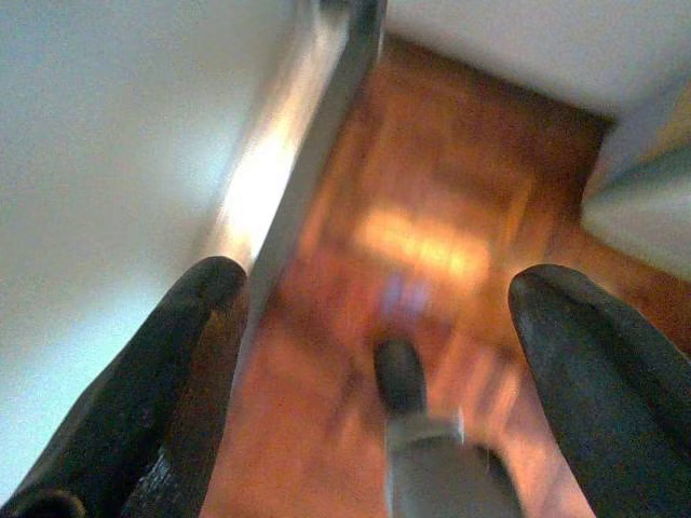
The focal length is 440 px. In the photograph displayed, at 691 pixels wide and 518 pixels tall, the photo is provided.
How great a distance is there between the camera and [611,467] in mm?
66

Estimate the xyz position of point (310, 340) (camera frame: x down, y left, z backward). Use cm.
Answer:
(11.9, 5.6, -63.9)

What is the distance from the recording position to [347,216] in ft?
2.120

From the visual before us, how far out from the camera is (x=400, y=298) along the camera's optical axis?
0.639 m

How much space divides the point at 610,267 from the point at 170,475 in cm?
69.0

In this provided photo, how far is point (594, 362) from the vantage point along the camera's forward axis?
69 millimetres

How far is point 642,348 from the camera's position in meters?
0.066

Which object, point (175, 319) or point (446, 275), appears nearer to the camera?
point (175, 319)

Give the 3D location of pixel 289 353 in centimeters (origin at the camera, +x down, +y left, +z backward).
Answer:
(13.8, 8.6, -63.9)

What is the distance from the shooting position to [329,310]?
640 millimetres

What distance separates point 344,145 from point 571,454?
606 mm

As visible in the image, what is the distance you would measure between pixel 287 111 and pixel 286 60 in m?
0.065

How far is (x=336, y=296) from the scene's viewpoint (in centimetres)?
64.1

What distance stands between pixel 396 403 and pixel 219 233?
0.317m

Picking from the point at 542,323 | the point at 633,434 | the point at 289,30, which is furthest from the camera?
the point at 289,30

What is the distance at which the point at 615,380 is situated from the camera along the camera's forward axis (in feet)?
0.214

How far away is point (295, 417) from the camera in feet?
2.092

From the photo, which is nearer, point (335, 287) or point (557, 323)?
point (557, 323)

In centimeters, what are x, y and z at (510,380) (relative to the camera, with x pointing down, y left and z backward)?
(17.5, -23.0, -62.7)

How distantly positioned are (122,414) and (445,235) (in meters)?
0.612

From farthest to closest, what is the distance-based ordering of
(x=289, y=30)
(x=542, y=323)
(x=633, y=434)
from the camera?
(x=289, y=30)
(x=542, y=323)
(x=633, y=434)

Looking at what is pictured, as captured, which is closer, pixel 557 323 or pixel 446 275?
pixel 557 323

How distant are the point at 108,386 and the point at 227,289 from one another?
0.096ft
